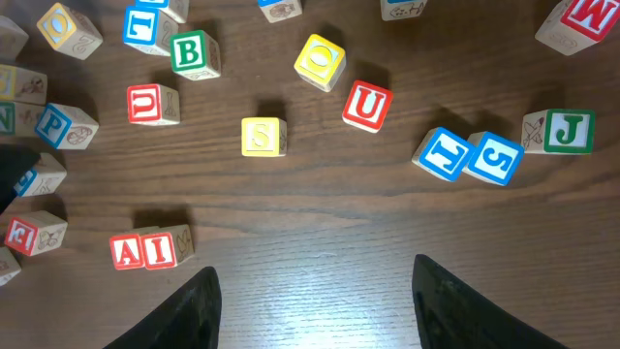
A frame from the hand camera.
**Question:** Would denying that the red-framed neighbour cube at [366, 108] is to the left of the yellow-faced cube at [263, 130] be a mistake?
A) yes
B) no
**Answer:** B)

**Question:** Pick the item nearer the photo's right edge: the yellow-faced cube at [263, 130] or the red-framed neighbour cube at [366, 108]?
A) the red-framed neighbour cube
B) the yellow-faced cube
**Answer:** A)

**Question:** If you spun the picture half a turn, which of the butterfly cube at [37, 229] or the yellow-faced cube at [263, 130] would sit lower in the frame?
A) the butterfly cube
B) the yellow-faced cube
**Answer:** B)

